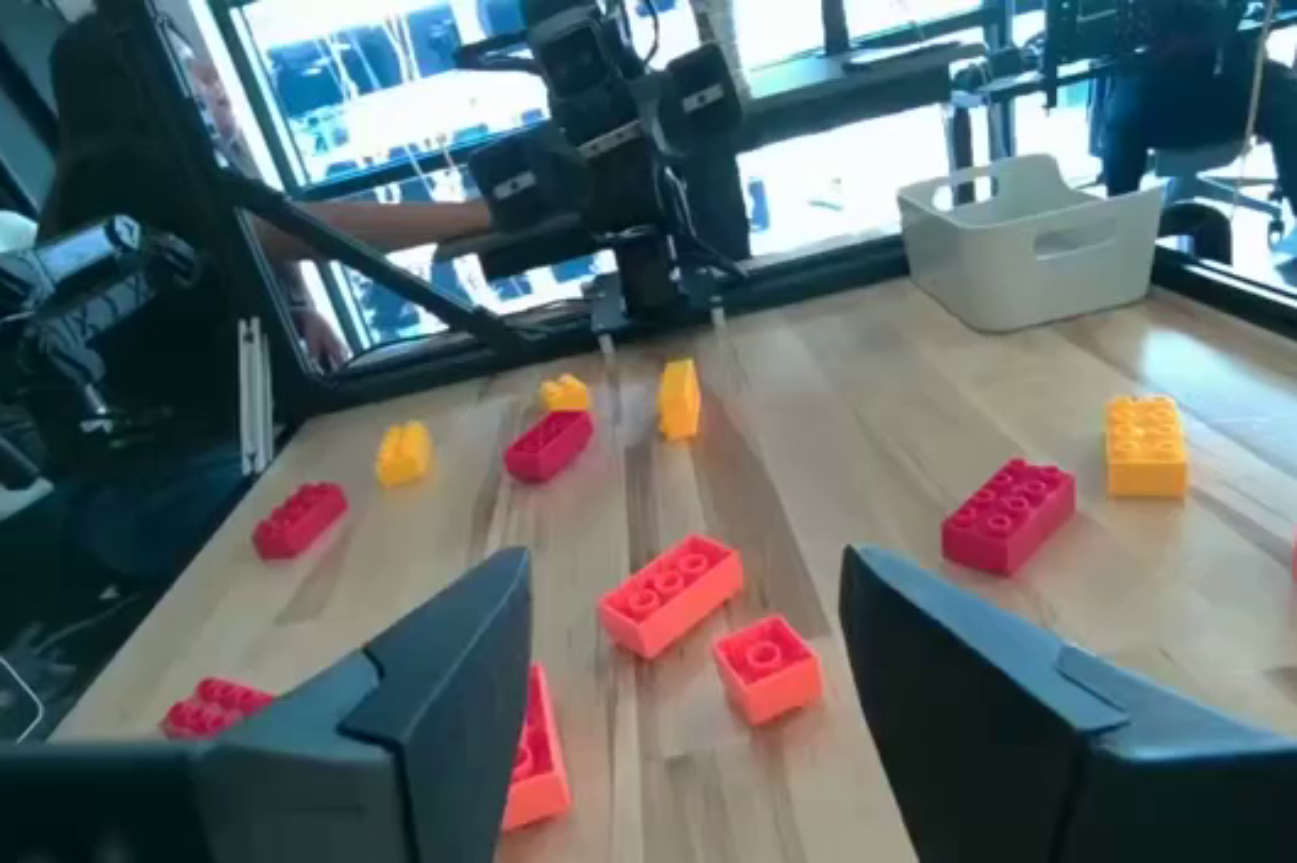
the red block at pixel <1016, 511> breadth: 1.4 in.
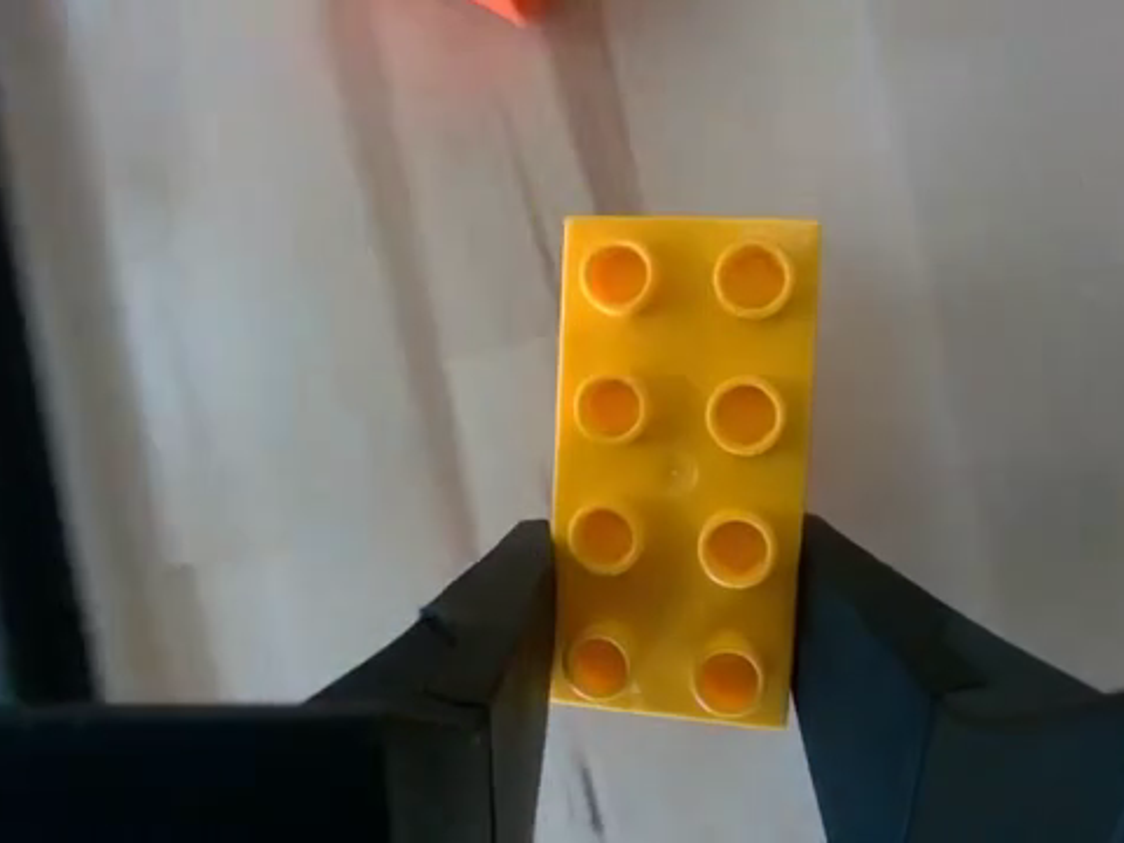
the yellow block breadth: 1.2 in.
